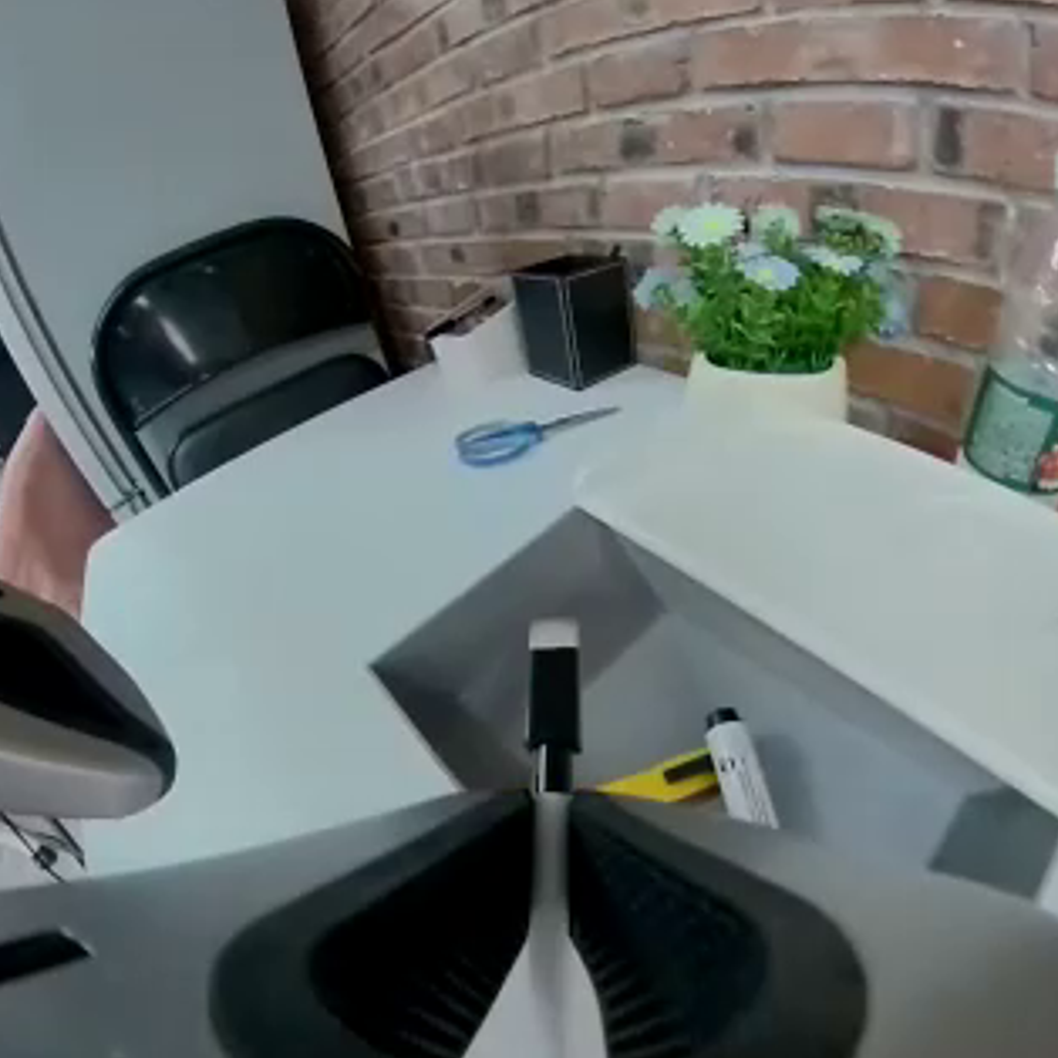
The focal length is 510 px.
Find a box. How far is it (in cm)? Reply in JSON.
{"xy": [574, 304], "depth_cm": 45.8}
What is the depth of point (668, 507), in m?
0.231
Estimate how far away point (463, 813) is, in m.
0.095
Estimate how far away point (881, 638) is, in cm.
16.1
